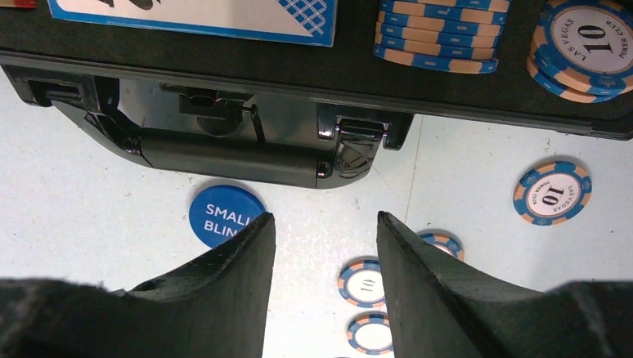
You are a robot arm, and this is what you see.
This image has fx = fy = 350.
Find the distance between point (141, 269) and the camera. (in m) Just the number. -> 0.246
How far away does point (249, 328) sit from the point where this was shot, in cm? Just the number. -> 9.9
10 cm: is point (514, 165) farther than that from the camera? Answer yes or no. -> yes
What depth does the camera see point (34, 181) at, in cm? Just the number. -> 22.1
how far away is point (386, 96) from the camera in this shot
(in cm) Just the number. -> 12.2
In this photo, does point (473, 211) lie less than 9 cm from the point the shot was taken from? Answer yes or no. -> no
